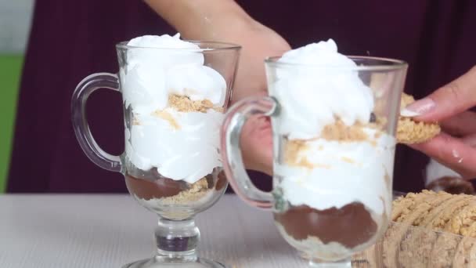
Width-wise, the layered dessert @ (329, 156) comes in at 2.5 inches.
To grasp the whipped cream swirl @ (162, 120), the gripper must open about 2.2 inches.
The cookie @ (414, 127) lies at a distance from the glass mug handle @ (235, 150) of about 7.8 inches.
